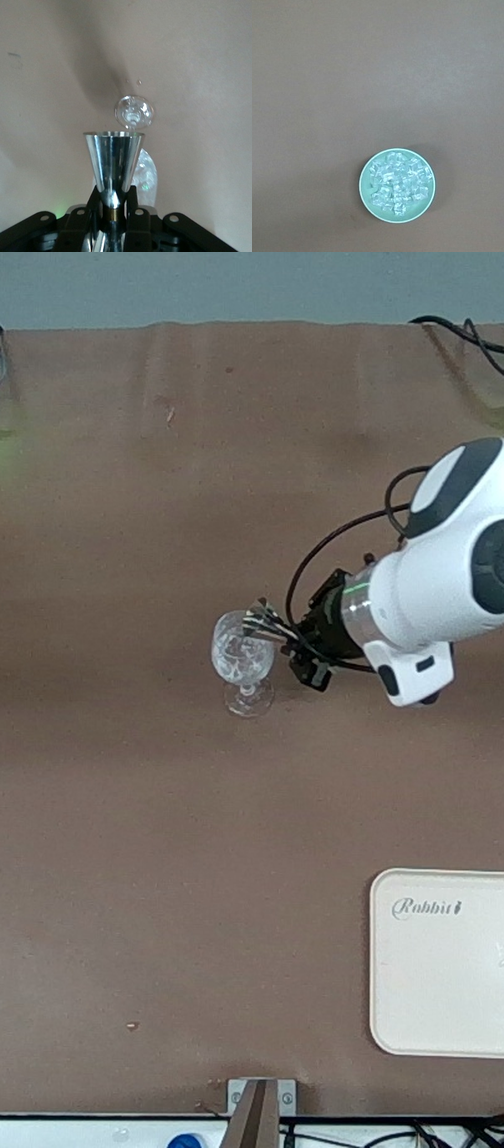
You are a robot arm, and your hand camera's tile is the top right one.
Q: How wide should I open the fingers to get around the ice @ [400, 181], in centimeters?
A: approx. 11.4cm
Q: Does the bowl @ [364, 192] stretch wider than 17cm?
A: no
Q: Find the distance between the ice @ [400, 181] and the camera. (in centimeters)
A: approx. 58.6cm
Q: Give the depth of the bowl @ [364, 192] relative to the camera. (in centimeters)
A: approx. 58.3cm
